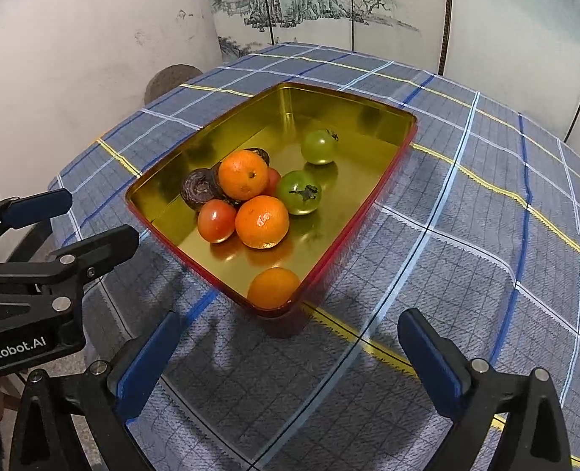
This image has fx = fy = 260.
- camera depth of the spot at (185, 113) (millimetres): 373
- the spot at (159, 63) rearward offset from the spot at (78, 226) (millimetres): 968
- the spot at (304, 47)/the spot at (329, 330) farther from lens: spot at (304, 47)
